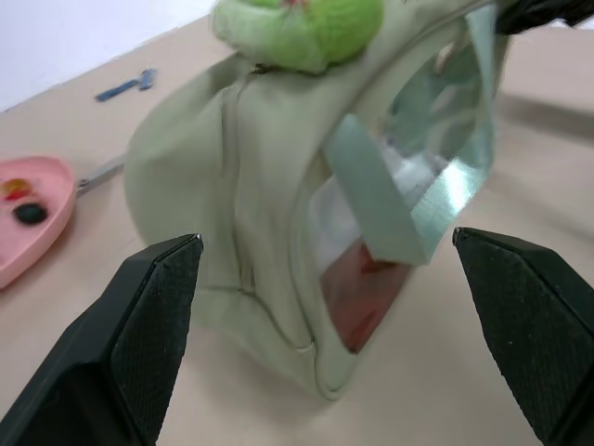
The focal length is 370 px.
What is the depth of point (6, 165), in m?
0.367
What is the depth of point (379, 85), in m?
0.150
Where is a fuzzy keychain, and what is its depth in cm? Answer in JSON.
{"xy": [306, 36], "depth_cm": 12.3}
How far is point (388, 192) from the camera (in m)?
0.145
